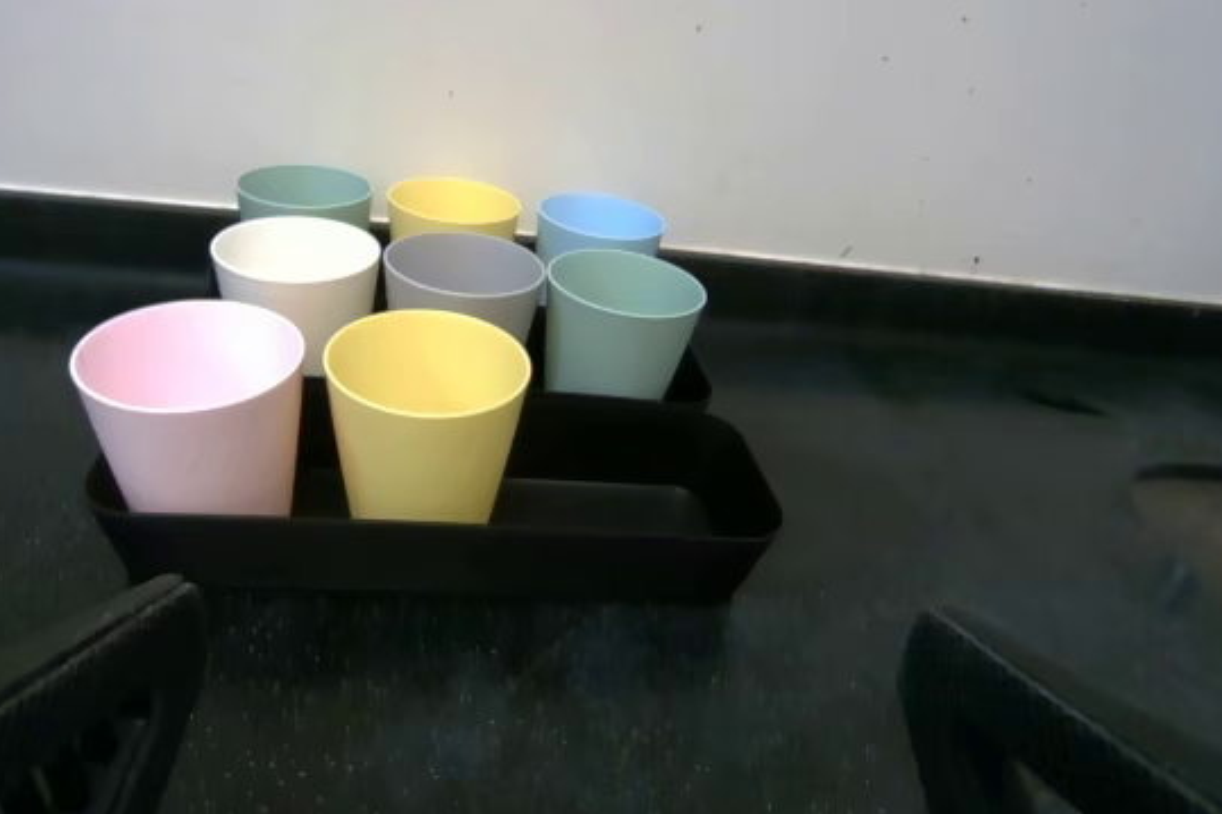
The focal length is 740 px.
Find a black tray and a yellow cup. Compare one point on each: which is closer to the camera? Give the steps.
Black tray: at (638, 513), depth: about 35.8 cm
Yellow cup: at (427, 370), depth: about 32.0 cm
Compare the depths: 32.0 < 35.8
Closer to the camera: yellow cup
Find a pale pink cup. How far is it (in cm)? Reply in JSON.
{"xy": [191, 366], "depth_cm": 29.1}
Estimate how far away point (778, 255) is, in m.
0.56
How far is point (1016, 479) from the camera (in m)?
0.44
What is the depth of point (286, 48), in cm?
47.0
